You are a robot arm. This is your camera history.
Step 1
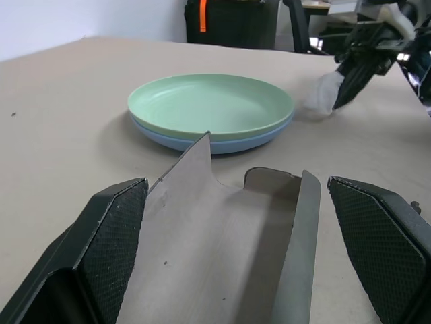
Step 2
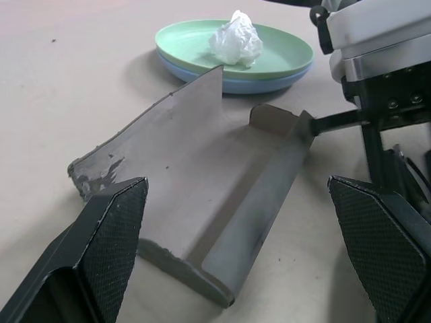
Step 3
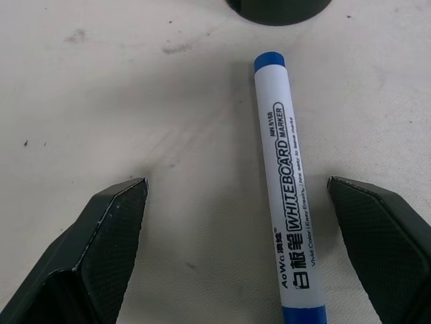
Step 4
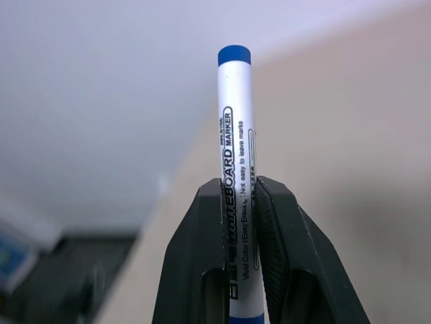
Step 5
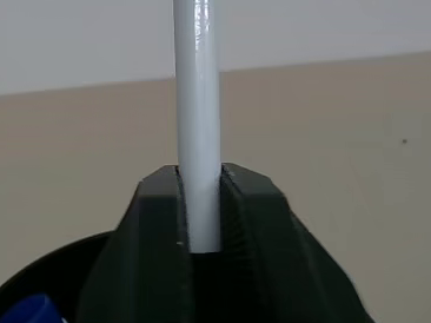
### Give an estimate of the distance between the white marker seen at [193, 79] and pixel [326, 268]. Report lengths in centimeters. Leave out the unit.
4.3

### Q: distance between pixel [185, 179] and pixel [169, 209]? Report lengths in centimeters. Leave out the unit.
1.9

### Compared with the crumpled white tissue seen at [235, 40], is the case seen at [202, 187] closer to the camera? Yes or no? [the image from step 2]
Yes.

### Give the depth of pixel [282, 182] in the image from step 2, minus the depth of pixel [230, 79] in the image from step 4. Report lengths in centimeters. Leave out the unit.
6.7

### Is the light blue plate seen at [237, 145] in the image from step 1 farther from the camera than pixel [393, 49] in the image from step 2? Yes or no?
Yes.

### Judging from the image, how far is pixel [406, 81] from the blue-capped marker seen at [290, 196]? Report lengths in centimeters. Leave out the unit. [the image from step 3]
8.2

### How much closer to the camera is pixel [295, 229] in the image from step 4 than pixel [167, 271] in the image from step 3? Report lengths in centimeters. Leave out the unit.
3.2

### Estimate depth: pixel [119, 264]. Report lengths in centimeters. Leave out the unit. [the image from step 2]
7.5

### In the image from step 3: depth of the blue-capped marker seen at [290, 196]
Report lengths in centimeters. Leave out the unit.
9.4

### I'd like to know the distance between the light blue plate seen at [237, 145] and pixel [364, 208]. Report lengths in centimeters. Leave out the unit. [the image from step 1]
18.1

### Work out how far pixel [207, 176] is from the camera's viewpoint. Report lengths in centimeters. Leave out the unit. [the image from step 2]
19.8

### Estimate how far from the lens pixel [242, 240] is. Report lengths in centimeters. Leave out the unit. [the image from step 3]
10.0

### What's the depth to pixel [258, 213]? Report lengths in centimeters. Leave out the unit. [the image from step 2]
14.1

